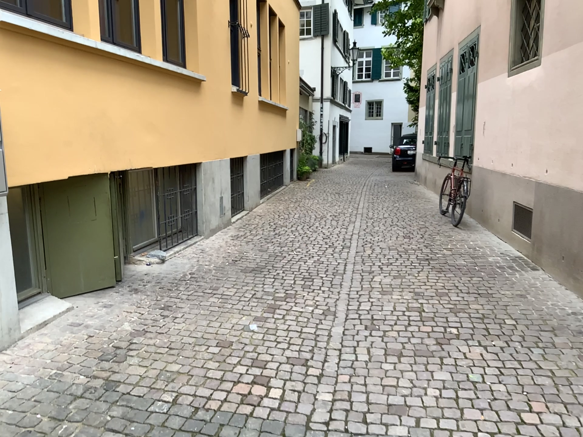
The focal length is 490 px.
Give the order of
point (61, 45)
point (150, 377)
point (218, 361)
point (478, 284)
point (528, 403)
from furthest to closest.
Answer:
point (478, 284)
point (61, 45)
point (218, 361)
point (150, 377)
point (528, 403)

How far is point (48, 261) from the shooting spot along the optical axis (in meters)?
3.99

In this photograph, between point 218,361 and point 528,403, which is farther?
point 218,361

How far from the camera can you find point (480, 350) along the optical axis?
10.6 ft

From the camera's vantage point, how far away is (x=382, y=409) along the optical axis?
8.55 feet

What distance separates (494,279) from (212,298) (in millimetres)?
2736

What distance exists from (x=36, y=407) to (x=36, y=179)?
1594 millimetres

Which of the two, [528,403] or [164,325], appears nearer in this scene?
[528,403]

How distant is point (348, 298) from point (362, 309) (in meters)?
0.30

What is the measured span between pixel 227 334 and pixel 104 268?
158 cm

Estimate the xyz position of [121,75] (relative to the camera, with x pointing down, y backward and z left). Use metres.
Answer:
(-1.30, -4.40, 1.50)

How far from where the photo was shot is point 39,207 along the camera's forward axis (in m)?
3.84

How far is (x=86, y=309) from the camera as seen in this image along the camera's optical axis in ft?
12.6

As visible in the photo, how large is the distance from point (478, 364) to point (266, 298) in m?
1.89

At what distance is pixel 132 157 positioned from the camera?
4.61 meters

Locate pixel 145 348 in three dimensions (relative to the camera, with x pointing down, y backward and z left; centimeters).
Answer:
(86, -324, 94)

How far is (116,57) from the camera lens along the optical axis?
4.29 meters

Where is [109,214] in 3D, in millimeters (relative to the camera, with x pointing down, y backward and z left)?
(-44, -4457, 1625)

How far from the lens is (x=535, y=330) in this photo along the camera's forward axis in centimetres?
354

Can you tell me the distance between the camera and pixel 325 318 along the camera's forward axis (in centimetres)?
387

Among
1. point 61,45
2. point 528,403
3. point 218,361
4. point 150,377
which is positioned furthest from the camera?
point 61,45

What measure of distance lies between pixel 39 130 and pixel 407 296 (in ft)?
10.6

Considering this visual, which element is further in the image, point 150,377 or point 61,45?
point 61,45
